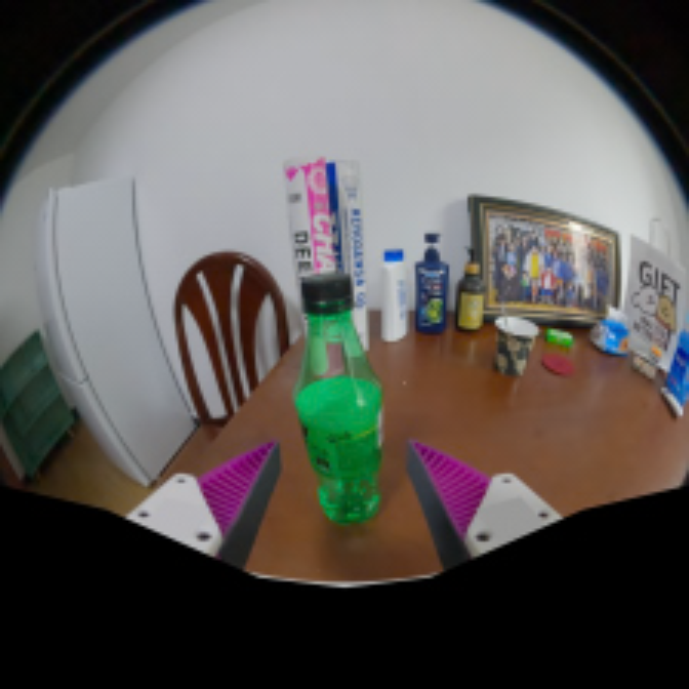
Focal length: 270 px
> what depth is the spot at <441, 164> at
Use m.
0.597
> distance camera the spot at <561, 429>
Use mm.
304
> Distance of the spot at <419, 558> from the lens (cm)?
19.3
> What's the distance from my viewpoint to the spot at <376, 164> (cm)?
63.8
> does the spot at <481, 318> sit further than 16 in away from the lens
yep
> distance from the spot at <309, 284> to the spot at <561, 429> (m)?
0.431
